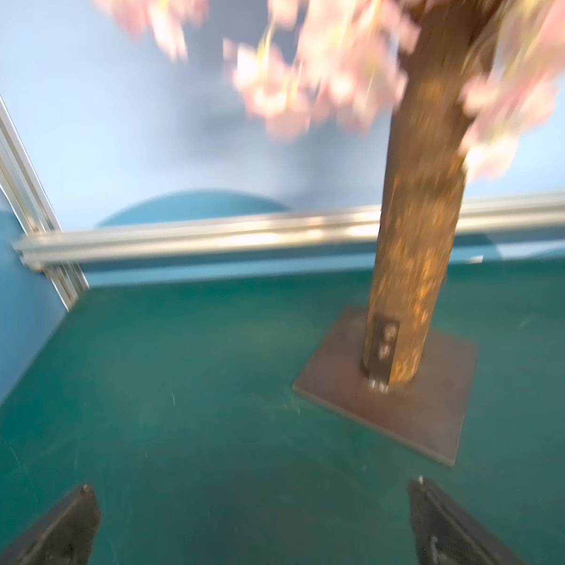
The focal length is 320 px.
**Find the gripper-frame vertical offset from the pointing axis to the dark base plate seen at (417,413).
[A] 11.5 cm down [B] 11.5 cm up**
[A]

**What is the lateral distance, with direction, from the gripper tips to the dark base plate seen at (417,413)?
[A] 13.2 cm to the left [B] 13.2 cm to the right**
[B]

